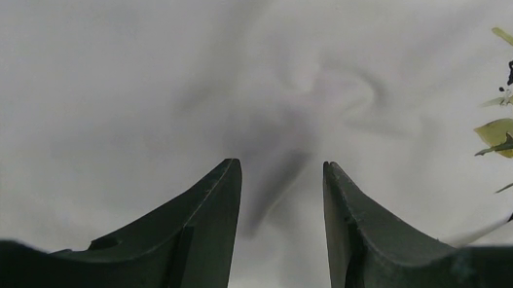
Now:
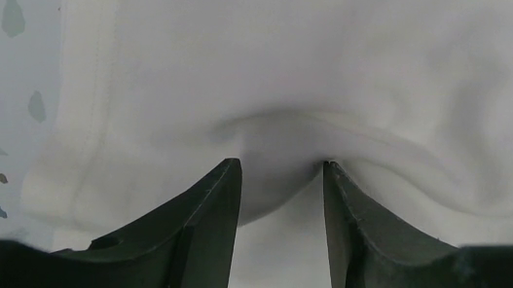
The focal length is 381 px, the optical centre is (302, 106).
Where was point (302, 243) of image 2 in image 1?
hidden
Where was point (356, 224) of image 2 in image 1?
on the gripper
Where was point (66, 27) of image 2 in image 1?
out of view
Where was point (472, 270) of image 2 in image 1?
on the gripper
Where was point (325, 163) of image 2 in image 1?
on the gripper
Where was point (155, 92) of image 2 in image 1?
[21, 79]
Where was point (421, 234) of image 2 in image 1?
on the gripper
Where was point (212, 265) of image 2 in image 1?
on the gripper
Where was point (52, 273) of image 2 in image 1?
on the gripper
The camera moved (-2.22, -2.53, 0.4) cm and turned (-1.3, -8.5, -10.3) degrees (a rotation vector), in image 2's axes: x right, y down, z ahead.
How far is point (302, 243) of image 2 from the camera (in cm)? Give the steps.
In image 1: hidden, so can't triangulate
Depth by eye: about 16.8 cm
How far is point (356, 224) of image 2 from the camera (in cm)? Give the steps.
In image 1: it moves with the camera, so can't triangulate
Depth by eye: about 8.5 cm
